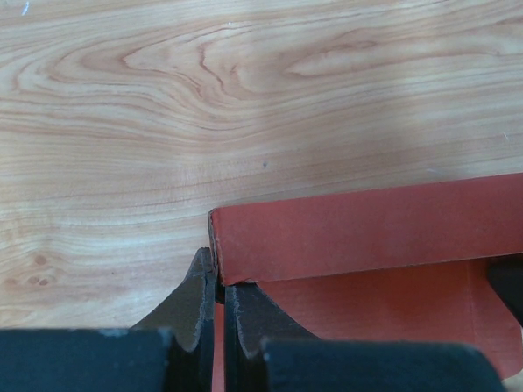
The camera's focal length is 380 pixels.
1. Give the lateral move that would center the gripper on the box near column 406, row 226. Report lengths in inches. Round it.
Approximately 2 in to the right.
